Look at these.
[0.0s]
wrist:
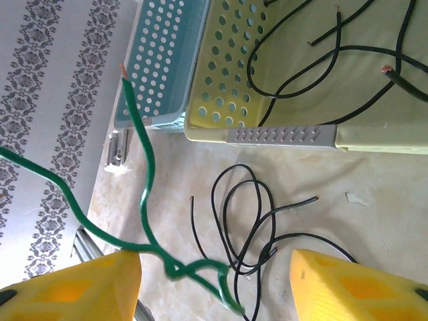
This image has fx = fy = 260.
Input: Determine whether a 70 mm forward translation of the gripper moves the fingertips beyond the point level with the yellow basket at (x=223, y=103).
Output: No.
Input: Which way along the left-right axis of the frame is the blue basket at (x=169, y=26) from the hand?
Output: left
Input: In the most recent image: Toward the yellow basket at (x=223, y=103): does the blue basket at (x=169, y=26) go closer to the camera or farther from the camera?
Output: closer
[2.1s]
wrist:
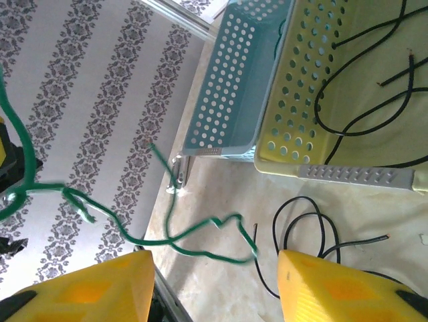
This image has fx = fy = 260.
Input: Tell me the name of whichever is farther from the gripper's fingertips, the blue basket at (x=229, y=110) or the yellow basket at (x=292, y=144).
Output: blue basket
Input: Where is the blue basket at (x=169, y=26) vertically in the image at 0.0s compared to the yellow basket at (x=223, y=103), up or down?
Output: up
